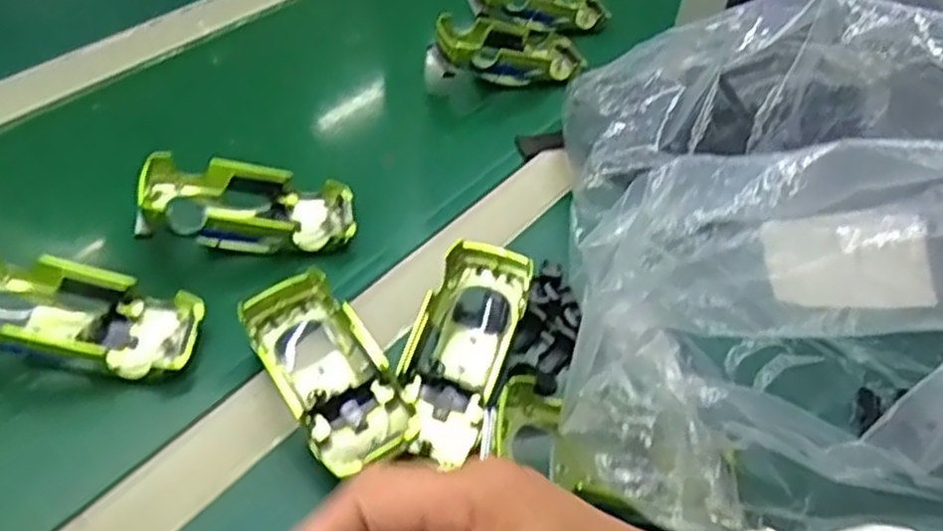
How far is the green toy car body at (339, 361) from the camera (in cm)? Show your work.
Edges: (280, 281), (381, 459)
Actual size ≈ 11.0 cm
Apparent size = √((381 - 280)² + (459 - 281)²) = 205 px
Focal length ≈ 780 px
Depth = focal length × actual size / apparent size = 780 × 11.0 / 205 = 41.9 cm
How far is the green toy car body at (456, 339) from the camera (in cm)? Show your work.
Edges: (492, 245), (426, 457)
Actual size ≈ 12.6 cm
Apparent size = √((492 - 426)² + (457 - 245)²) = 222 px
Depth = focal length × actual size / apparent size = 780 × 12.6 / 222 = 44.3 cm
